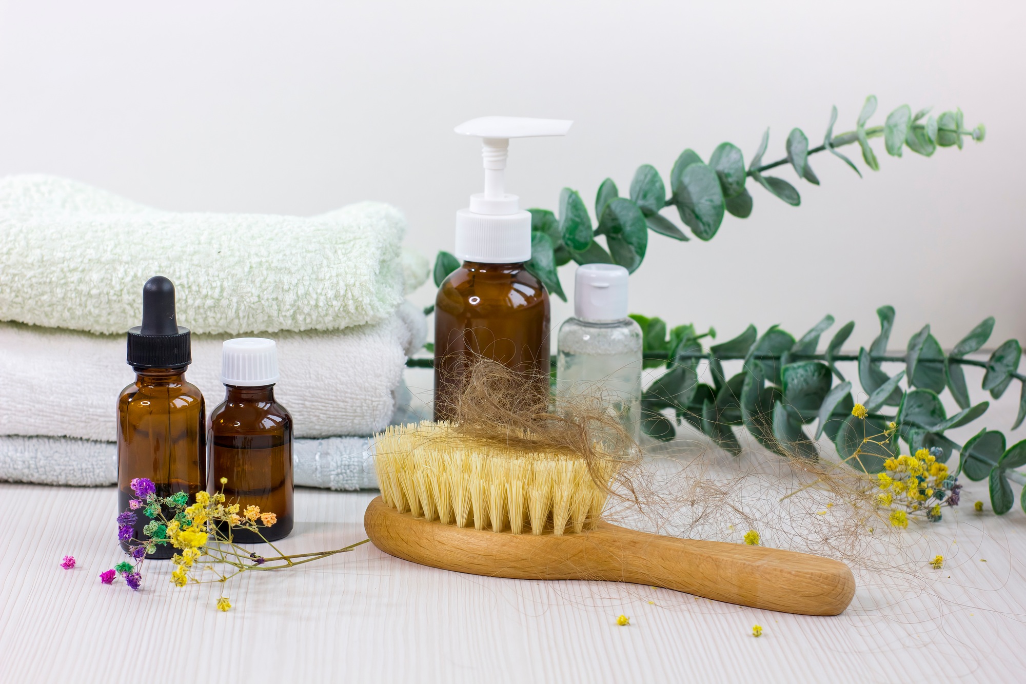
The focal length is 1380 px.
what depth is the wooden brush handle at (622, 562) at
(in inches) No need to be exact. Reply in plain English. Measured from the camera, the wooden brush handle at (622, 562) is 19 inches away.
Is the clear plastic bottle at (601, 346) further back in the scene than the black dropper cap at (159, 330)? Write 1 for yes and 0 for no. 1
Camera-wise, point (145, 81) or point (425, 491), which is closer? Reply in plain English. Depth-wise, of point (145, 81) and point (425, 491), the nearer is point (425, 491).
In terms of distance to the camera, which is greater: the amber pump bottle at (492, 276) or point (638, 124)? Reply in plain English. When the amber pump bottle at (492, 276) and point (638, 124) are compared by camera distance, the farther is point (638, 124).
which is nearer, the amber glass bottle at (159, 411) or point (275, 90)
Reply in plain English. The nearer to the camera, of the amber glass bottle at (159, 411) and point (275, 90), is the amber glass bottle at (159, 411).
Judging from the image, how far is the wooden brush handle at (622, 562) from the black dropper cap at (159, 330)? (in inches) No need to be exact. Reply in plain English. As the crow flies, the wooden brush handle at (622, 562) to the black dropper cap at (159, 330) is 7 inches.
How far is the amber glass bottle at (159, 411) located from the clear plastic bottle at (601, 346)? (in inches) No need to be exact. Reply in plain English. The distance separating the amber glass bottle at (159, 411) and the clear plastic bottle at (601, 346) is roughly 7 inches.
